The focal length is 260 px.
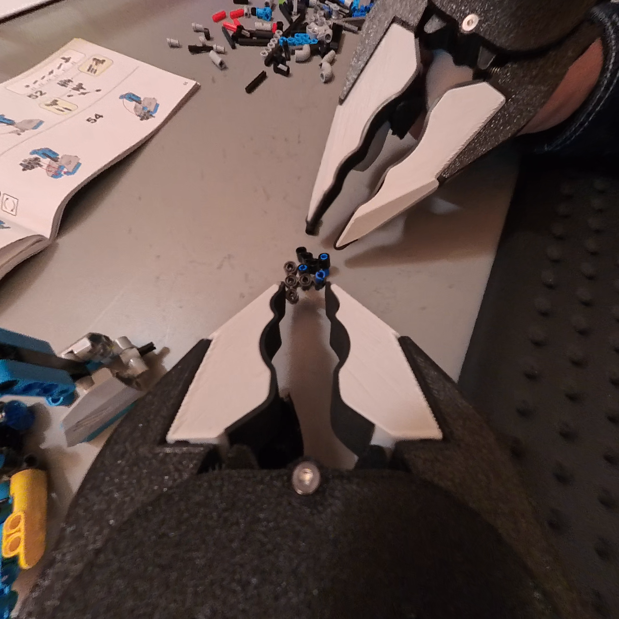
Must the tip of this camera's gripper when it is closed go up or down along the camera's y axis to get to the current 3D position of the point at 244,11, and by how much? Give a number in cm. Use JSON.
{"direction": "up", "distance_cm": 29.9}

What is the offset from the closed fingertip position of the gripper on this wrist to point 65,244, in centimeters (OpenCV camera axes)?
(-16.2, -2.8, 2.0)

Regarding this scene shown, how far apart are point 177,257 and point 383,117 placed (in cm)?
15.2

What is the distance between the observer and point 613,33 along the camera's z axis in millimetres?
157

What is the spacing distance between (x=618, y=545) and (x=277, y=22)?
463mm

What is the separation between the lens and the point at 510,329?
15.8cm

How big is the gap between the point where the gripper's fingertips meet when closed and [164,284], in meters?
0.096

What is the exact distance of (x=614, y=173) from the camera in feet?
0.688

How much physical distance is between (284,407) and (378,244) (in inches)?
5.14

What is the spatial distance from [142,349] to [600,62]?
326 mm

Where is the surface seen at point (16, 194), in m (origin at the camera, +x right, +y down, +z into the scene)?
(-0.191, -0.075, 0.169)

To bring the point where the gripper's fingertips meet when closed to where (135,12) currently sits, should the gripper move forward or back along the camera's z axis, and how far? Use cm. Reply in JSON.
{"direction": "forward", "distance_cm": 11.2}

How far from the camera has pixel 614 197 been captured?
200 mm

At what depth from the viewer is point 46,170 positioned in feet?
0.577

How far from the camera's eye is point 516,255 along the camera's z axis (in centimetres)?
18.2

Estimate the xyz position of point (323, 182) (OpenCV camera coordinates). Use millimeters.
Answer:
(8, -75, 153)

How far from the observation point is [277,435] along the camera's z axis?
0.144 metres

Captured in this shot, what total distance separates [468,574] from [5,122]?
337 millimetres

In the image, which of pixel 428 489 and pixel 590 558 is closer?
pixel 428 489

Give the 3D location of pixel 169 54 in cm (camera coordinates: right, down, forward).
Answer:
(-13.3, -24.3, 24.7)

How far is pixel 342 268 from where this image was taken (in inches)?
7.22

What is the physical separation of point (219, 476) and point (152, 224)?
18.6 cm

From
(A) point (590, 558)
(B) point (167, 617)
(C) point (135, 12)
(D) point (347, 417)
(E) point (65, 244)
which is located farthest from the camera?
(C) point (135, 12)

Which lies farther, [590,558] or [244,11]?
[244,11]

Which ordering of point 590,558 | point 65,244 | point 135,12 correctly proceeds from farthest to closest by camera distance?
point 135,12 > point 65,244 > point 590,558

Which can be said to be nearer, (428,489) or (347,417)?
(428,489)

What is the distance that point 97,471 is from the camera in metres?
0.057
